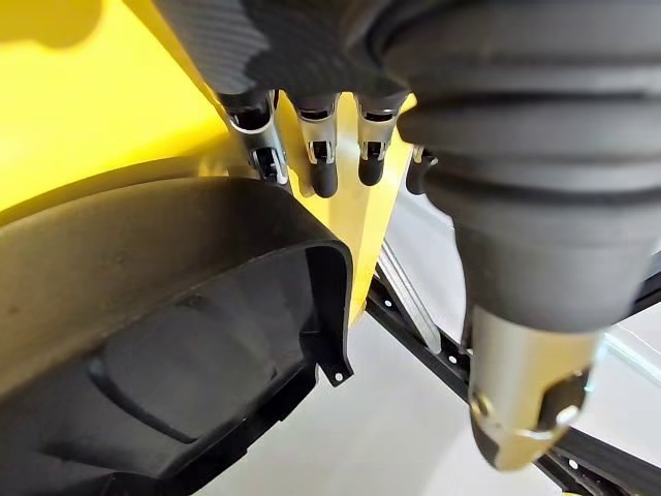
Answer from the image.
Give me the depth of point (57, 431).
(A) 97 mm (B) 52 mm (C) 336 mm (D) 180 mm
(D)
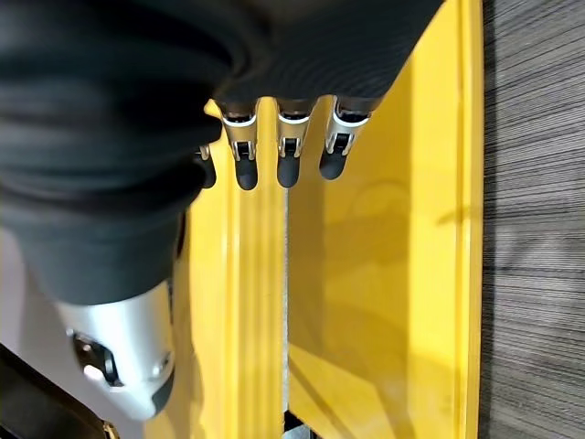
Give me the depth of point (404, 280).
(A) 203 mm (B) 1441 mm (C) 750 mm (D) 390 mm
(D)
